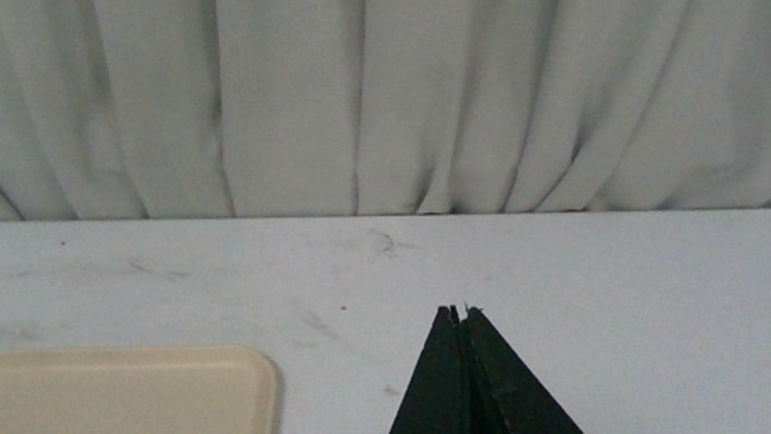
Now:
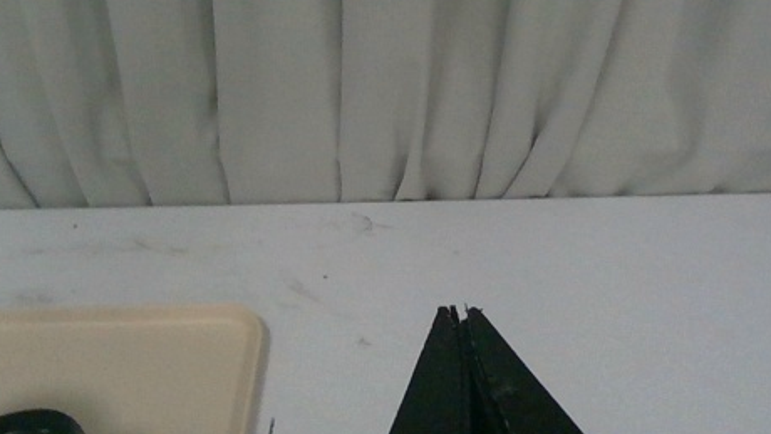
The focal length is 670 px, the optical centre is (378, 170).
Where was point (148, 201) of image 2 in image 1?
[144, 214]
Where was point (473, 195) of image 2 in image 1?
[503, 208]
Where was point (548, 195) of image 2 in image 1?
[586, 208]
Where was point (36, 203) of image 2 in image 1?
[19, 215]
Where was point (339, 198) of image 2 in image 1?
[355, 212]
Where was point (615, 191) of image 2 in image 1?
[660, 205]
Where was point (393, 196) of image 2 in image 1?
[414, 210]
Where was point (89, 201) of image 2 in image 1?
[79, 214]
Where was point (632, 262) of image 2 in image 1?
[684, 291]
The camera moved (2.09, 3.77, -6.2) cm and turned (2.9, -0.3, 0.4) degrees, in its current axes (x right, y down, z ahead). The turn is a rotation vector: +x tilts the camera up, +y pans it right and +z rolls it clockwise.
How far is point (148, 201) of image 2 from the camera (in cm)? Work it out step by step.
Same point in image 1: (144, 214)
Lens distortion: small
Corrected for the turn = (144, 214) rotated by (-2.9, 0.3, -0.4) degrees = (147, 250)
Disparity in y = 250 - 201 = 49 px
Pixels from centre = 250 - 170 = 80 px
Depth = (focal length * move down - pixels from centre * move ahead) / disparity = (670 * 3.77 - 80 * (-6.2)) / 49 = (2525.9 - (-496)) / 49 = 3021.9 / 49 = 61.7 cm
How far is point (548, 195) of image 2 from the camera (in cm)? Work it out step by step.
Same point in image 1: (586, 208)
Lens distortion: small
Corrected for the turn = (586, 208) rotated by (-2.9, 0.3, -0.4) degrees = (591, 241)
Disparity in y = 241 - 195 = 46 px
Pixels from centre = 241 - 170 = 71 px
Depth = (focal length * move down - pixels from centre * move ahead) / disparity = (670 * 3.77 - 71 * (-6.2)) / 46 = (2525.9 - (-440.2)) / 46 = 2966.1 / 46 = 64.5 cm
